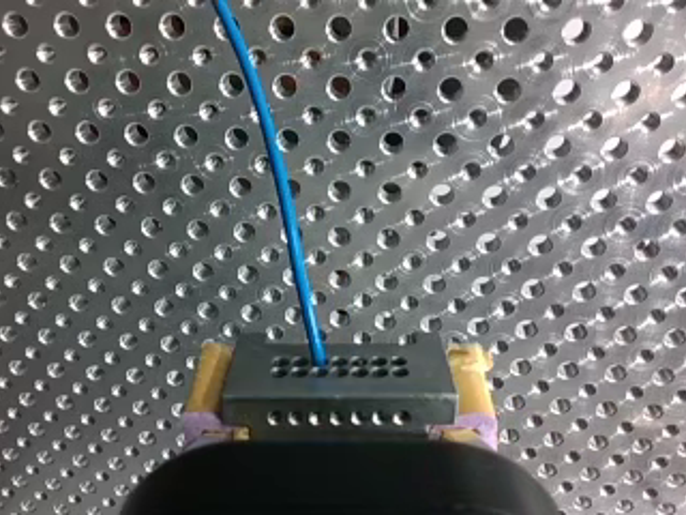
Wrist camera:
Q: How far is the spot at pixel 172,119 to the spot at pixel 54,125? (Unit: cm)
A: 4.9 cm
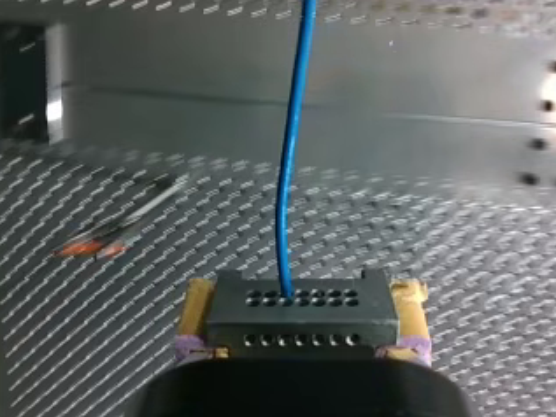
Q: How far is the spot at pixel 270,120 to the spot at pixel 346,51? (Unit: cm)
A: 8.4 cm
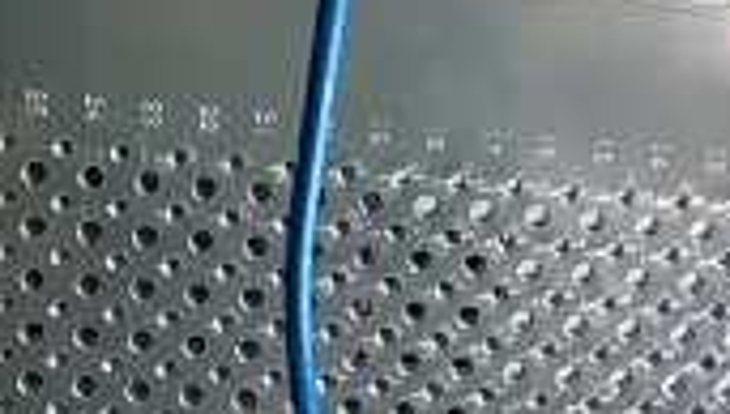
Q: How far is the spot at pixel 6,44 to the spot at pixel 582,70? (Unit: cm)
A: 19.8 cm
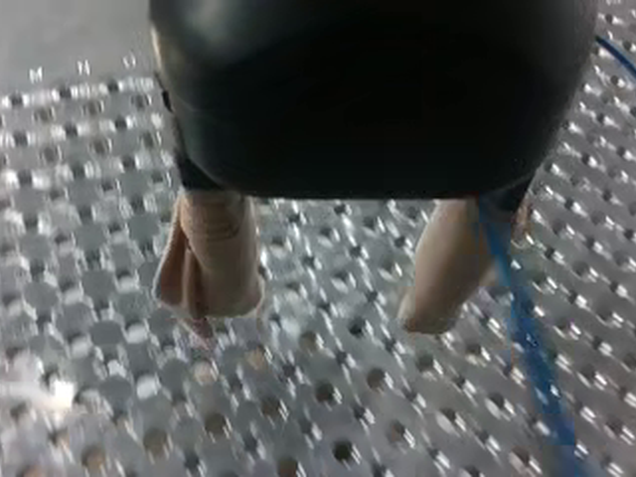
Q: How far is the spot at pixel 102,54 to the spot at pixel 543,404? (Unit: cm)
A: 23.7 cm
